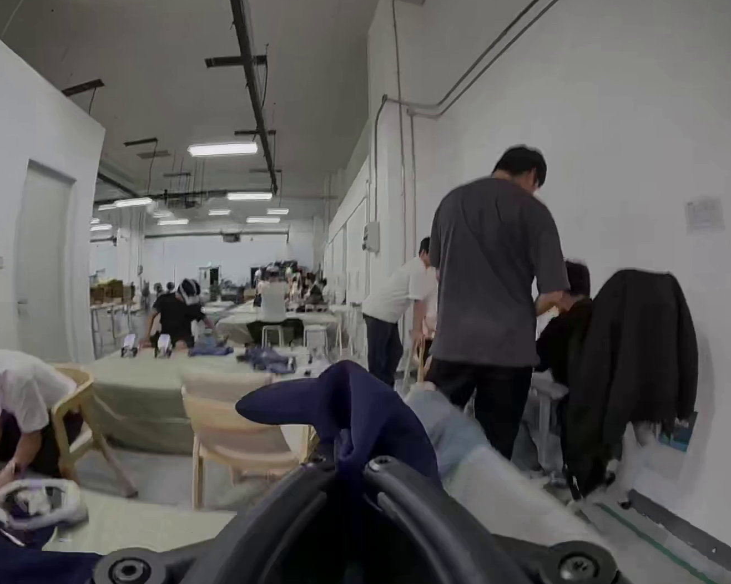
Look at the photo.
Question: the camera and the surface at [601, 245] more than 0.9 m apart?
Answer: Yes

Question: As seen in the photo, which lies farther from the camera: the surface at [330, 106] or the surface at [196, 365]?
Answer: Out of the surface at [330, 106] and the surface at [196, 365], the one further from the camera is the surface at [330, 106].

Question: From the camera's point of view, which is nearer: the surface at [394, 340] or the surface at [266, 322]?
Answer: For the surface at [394, 340] versus the surface at [266, 322], closer to the camera is the surface at [394, 340].

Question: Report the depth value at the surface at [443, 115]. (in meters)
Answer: The distance between the lens and the surface at [443, 115] is 3.33 m.

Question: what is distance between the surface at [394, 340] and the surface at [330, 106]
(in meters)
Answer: Measured point to point, the surface at [394, 340] and the surface at [330, 106] are 6.10 m apart.

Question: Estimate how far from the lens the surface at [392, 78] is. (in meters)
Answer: Relative to the camera, the surface at [392, 78] sits at a depth of 3.39 m.

